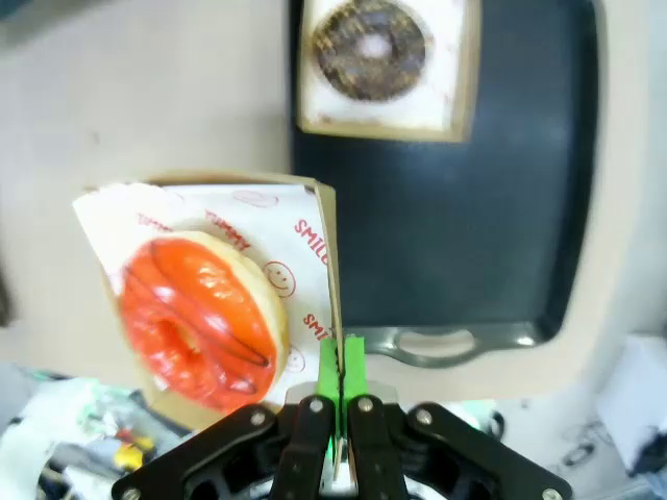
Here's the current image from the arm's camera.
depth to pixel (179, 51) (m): 0.299
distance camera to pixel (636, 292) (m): 1.247
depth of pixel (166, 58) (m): 0.302
